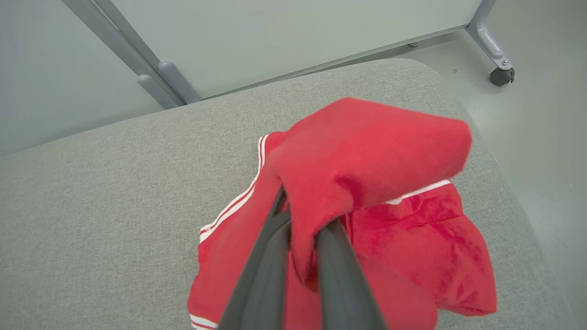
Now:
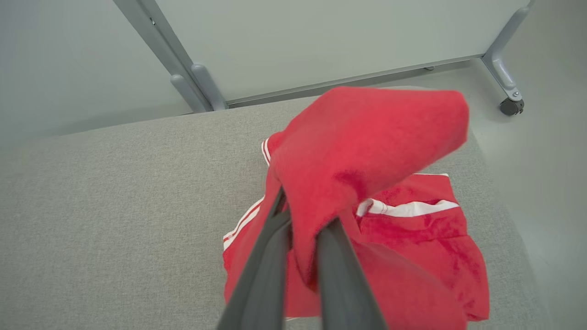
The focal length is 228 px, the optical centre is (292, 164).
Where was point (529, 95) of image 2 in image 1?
[519, 62]
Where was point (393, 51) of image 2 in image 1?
[372, 28]
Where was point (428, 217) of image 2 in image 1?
[416, 199]
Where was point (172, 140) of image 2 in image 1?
[131, 141]
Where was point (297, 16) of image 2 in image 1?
out of view
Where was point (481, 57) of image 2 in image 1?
[466, 27]
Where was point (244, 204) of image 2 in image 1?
[210, 204]
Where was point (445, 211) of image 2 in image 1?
[435, 189]
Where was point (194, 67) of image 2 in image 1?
[162, 64]
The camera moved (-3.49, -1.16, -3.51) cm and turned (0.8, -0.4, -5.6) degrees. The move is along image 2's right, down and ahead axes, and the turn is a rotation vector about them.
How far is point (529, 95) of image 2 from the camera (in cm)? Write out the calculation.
In image 1: (519, 62)
Lens distortion: too large to triangulate
Depth by eye ≈ 76.7 cm
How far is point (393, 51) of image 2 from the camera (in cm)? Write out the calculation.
In image 1: (372, 28)
Lens distortion: small
Corrected for the turn = (372, 28) rotated by (-0.8, 0.4, 5.6) degrees = (386, 40)
Parallax in y = 40 − 51 = -11 px
Pixels from centre = 40 − 164 = -124 px
Depth = (focal length × move down − pixels from centre × move ahead) ÷ parallax = (228 × (-1.16) − (-124) × (-3.51)) ÷ (-11) = (-264.48 − 435.24) ÷ (-11) = -699.72 ÷ (-11) = 63.6 cm
